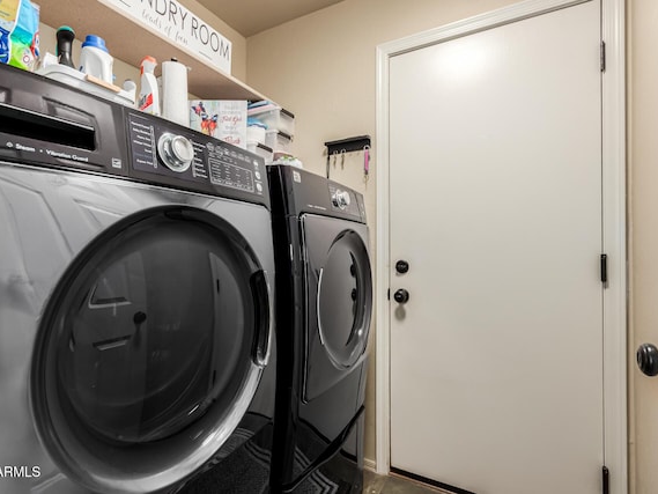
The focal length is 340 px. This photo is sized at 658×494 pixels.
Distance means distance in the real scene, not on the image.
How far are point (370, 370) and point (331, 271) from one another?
89 centimetres

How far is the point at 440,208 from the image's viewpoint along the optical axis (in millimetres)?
1626

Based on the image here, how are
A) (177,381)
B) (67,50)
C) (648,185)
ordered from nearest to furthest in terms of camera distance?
(177,381)
(67,50)
(648,185)

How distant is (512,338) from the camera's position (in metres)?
1.47

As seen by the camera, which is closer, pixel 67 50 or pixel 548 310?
pixel 67 50

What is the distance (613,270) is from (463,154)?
29.8 inches

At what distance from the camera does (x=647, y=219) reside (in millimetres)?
1119

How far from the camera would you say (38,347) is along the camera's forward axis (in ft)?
1.45

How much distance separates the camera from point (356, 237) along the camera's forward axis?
53.4 inches

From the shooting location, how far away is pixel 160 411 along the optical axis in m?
0.65

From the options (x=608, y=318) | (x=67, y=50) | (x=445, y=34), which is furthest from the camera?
(x=445, y=34)

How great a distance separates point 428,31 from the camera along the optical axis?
1.65m

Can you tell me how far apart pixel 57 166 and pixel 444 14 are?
1.80 meters

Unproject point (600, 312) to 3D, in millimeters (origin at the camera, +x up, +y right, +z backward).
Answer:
(-260, 1072, -1323)

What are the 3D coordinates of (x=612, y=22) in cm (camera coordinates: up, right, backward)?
(88, 111, -132)

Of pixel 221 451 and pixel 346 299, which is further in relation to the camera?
pixel 346 299

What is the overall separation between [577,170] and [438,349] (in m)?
0.97

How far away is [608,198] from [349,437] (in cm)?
136

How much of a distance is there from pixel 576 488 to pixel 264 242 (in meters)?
1.60

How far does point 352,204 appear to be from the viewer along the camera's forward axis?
4.56 feet

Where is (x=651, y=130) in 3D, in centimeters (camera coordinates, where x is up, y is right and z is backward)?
(37, 102, -106)

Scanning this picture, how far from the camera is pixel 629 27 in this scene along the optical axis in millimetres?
1288

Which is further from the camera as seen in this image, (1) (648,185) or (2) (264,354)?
(1) (648,185)
